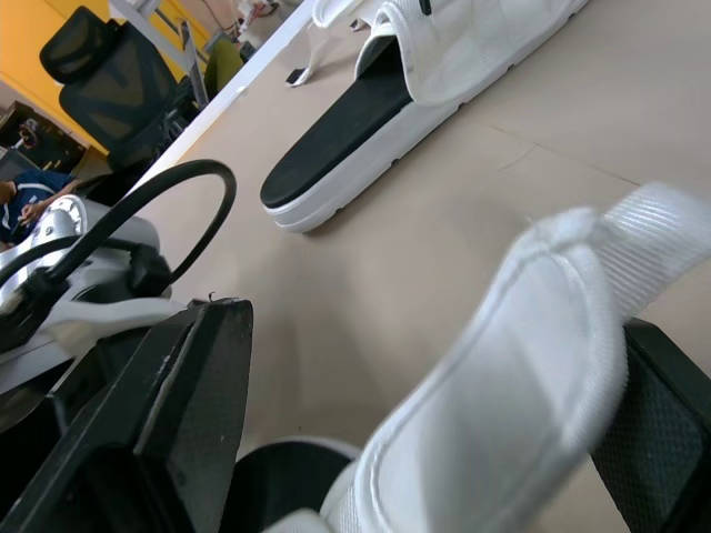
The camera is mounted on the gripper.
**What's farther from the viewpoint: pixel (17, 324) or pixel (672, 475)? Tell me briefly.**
Pixel (17, 324) is further.

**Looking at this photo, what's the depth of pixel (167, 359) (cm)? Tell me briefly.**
The camera is 6.7 centimeters from pixel (167, 359).

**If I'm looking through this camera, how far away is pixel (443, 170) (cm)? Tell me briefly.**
Pixel (443, 170) sits about 23.8 centimeters away.

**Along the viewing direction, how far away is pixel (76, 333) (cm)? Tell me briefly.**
I'd estimate 15.8 centimeters.

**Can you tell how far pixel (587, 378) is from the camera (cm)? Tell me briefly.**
Looks like 6.8 centimeters.

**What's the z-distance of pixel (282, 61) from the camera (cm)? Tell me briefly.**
Around 52.5 centimeters.

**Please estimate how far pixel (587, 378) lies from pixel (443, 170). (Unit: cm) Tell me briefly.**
That's roughly 18.4 centimeters.

